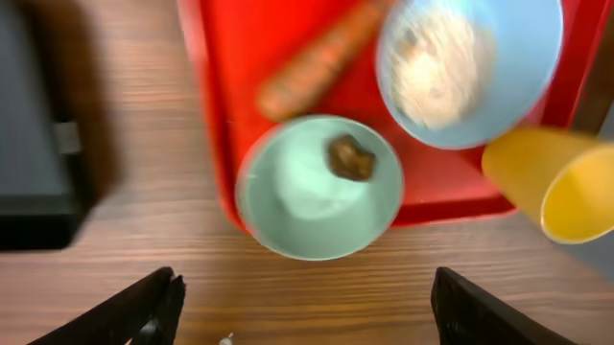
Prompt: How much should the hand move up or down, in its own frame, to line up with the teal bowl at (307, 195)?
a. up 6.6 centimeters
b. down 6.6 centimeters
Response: b

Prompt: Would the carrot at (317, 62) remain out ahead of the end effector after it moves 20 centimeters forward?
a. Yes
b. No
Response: b

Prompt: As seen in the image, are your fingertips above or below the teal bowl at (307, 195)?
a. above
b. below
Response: b

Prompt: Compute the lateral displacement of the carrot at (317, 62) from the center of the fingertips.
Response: Right 0.7 centimeters

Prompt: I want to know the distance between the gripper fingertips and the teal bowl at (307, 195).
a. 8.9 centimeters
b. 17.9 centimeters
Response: b

